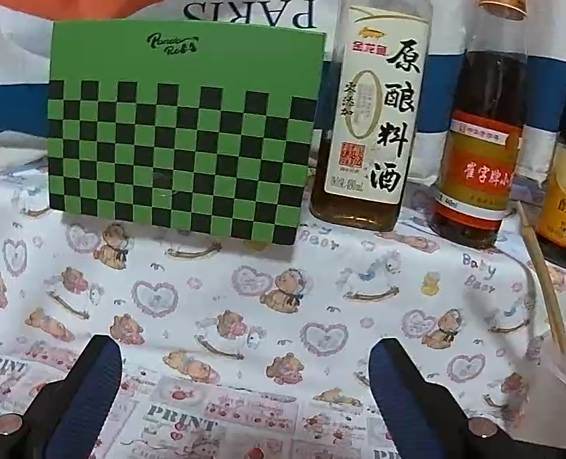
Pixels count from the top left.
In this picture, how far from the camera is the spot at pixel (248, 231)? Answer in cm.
25.7
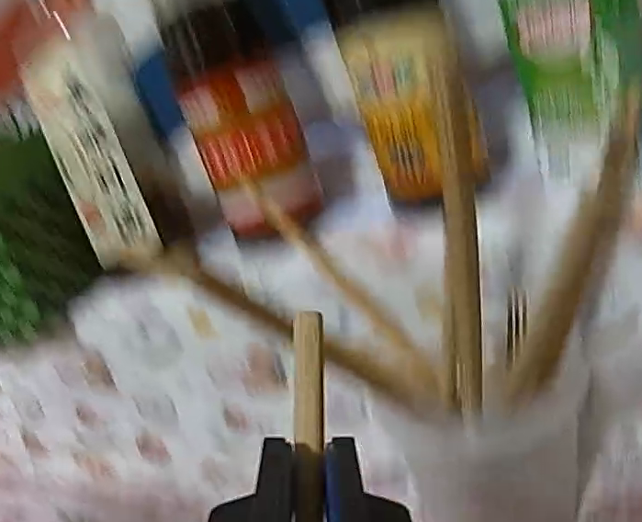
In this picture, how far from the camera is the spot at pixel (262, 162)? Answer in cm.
32.4
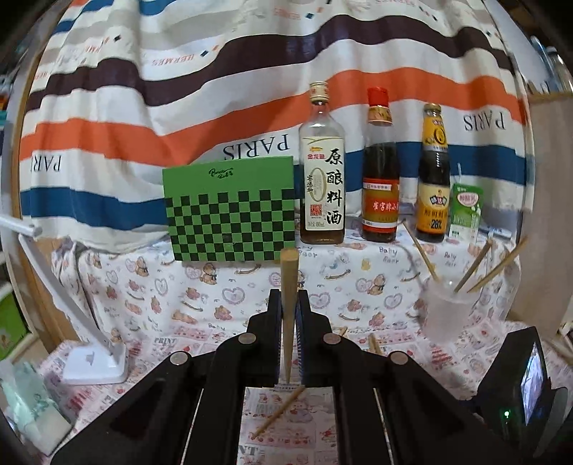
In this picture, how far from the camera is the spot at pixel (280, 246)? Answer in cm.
28.1
